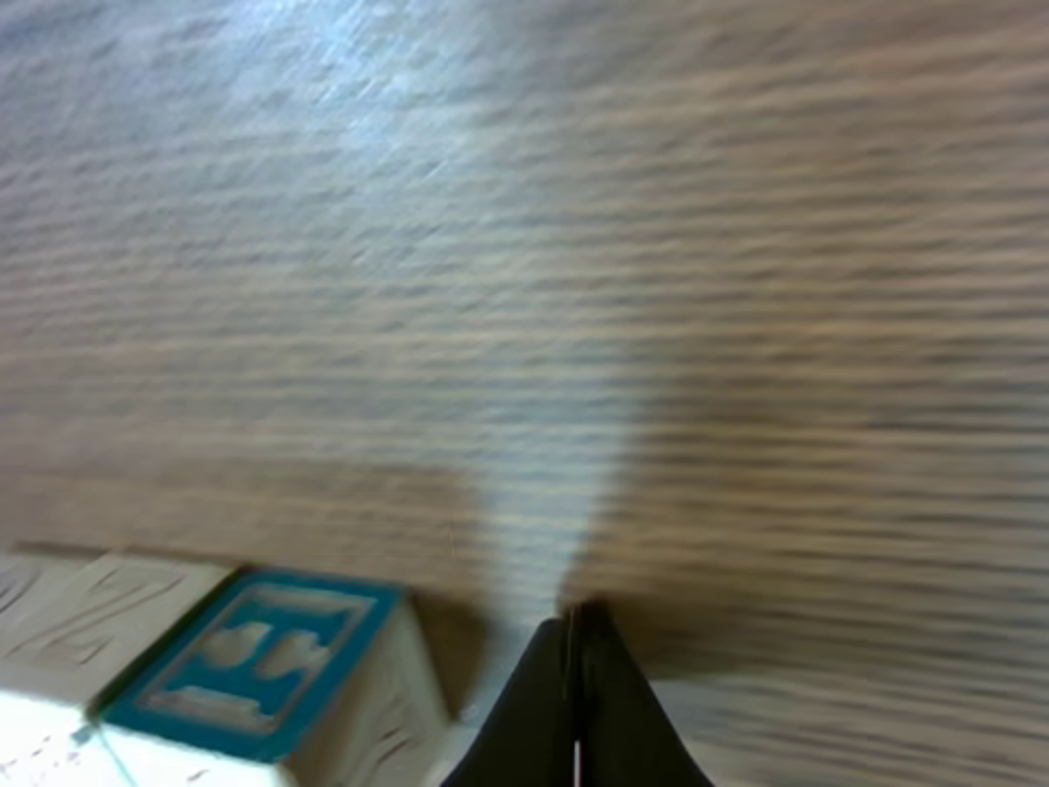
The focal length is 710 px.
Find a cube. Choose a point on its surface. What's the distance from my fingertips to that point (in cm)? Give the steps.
Where the fingertips would meet: at (579, 652), depth ≈ 9.5 cm
Cube: at (285, 698), depth ≈ 8.6 cm
Forward = object depth − fingertip depth = 8.6 − 9.5 = -0.9 cm
Right of the fingertips ≈ -3.6 cm
Down from the fingertips ≈ 0.3 cm
Straight-line distance = √(forward² + right² + down²) = √((-0.9)² + (-3.6)² + 0.3²) = 3.7 cm
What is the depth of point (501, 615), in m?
0.098
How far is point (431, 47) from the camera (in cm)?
6.5
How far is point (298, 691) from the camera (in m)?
0.086
